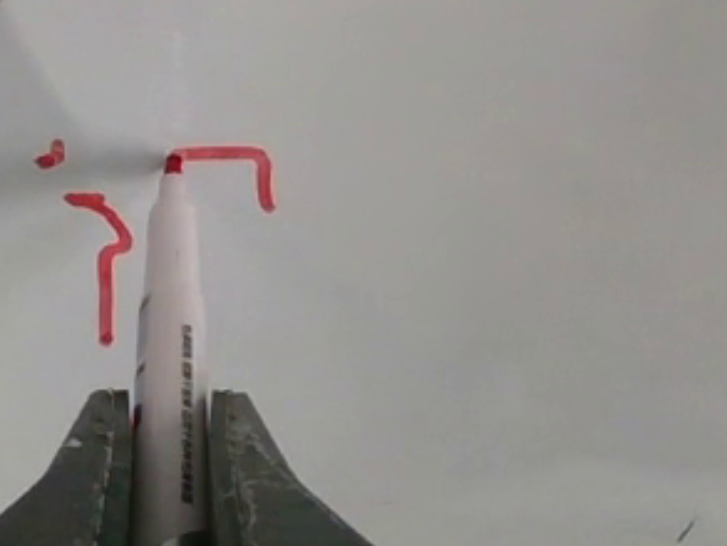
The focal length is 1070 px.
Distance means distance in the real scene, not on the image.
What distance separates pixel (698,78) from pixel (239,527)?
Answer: 15.1 centimetres
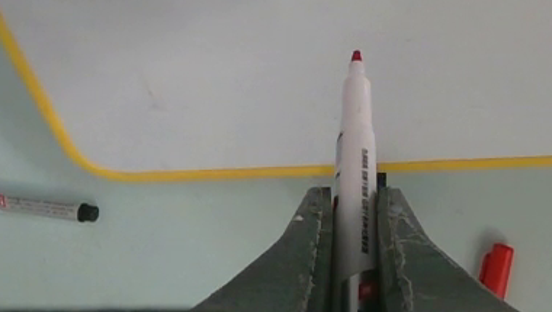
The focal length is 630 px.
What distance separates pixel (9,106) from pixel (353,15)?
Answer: 22.6 centimetres
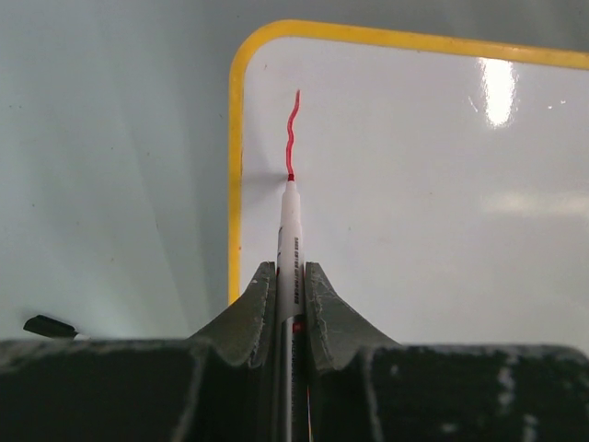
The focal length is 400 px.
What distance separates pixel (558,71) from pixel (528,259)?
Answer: 9.1 centimetres
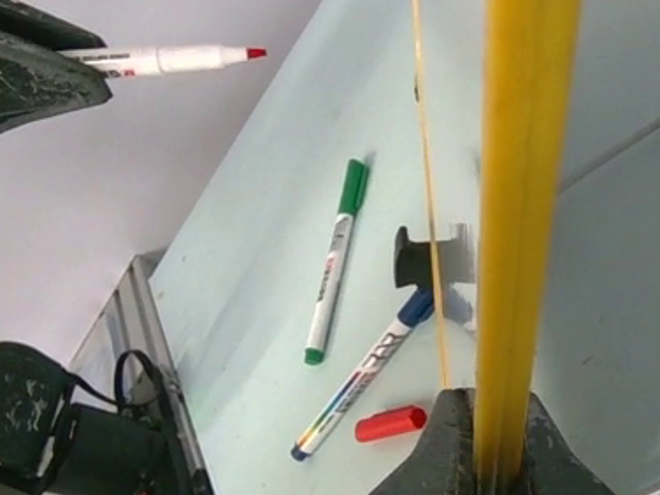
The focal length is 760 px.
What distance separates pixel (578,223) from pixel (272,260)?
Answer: 28.9 centimetres
